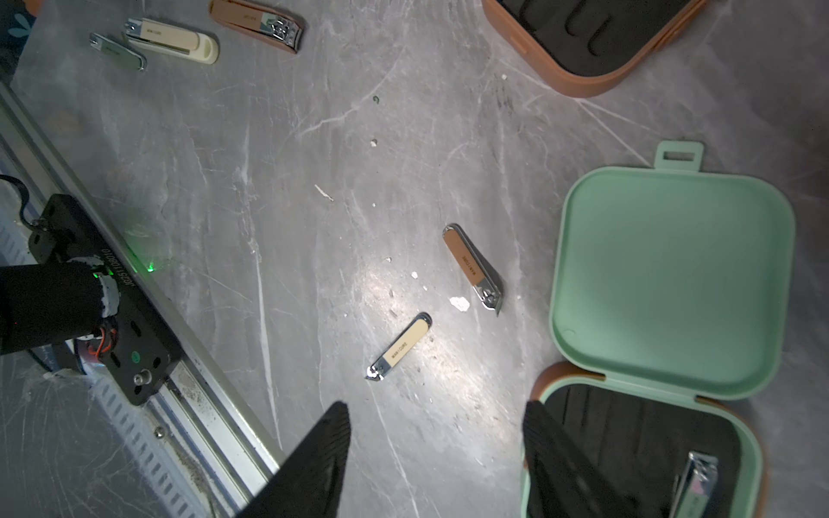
Question: The gripper needs to line up with the metal clipper at pixel (695, 484); what side-to-side move does that take?
Answer: right: 15.0 cm

Question: The gripper needs to line up with the open mint green case at pixel (672, 277); what side-to-side move does that take?
Answer: right: 14.1 cm

Question: The gripper needs to line up with the cream clipper at pixel (400, 345); what side-to-side move does that take?
Answer: left: 1.5 cm

Question: The gripper needs to line up with the open brown case at pixel (578, 85); what side-to-side move does that take?
Answer: right: 8.3 cm

Question: The gripper needs to line up with the brown clipper at pixel (473, 268); what side-to-side move does that take?
Answer: right: 3.2 cm

